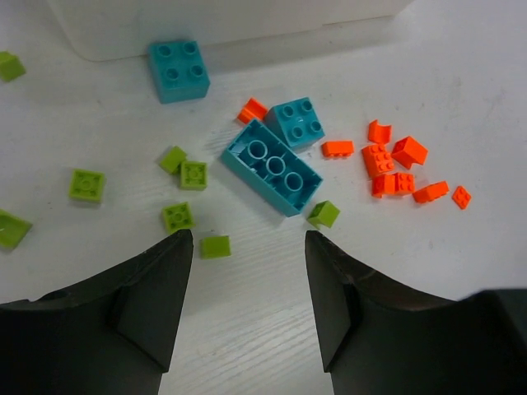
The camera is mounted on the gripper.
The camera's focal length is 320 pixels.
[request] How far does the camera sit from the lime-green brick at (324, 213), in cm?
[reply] Somewhere near 22.6 cm.
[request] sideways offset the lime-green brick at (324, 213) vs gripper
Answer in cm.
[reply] 4.8 cm right, roughly.
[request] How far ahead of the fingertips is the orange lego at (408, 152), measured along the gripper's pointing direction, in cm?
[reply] Something like 11.5 cm.
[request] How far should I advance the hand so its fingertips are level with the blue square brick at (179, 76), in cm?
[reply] Estimated 10.7 cm.
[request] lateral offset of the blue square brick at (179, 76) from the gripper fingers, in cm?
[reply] Roughly 4.8 cm left for the blue square brick at (179, 76).
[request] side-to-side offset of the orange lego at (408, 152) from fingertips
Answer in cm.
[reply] It comes to 12.4 cm right.
